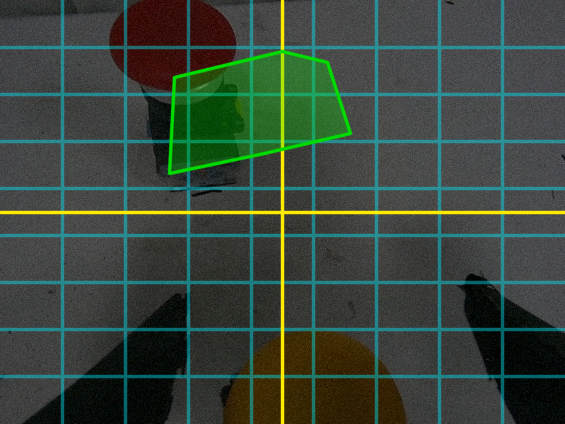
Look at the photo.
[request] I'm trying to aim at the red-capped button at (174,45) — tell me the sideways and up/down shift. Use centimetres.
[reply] left by 4.2 and up by 6.1
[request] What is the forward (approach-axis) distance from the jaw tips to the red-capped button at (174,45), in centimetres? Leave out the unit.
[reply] 4.6
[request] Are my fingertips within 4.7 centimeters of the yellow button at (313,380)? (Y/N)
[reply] Y
